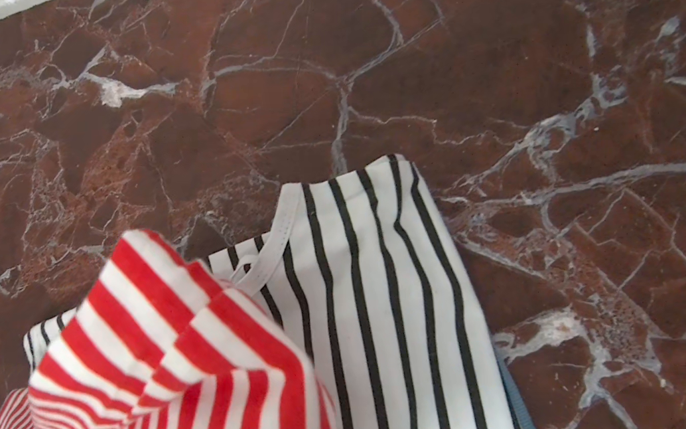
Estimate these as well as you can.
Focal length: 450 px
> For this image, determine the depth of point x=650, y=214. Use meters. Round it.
0.29
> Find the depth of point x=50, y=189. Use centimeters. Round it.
32
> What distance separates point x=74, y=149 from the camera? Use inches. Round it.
13
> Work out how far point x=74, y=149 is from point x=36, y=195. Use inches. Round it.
2
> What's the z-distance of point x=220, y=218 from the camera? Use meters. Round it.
0.31
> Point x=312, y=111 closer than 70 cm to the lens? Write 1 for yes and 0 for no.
1
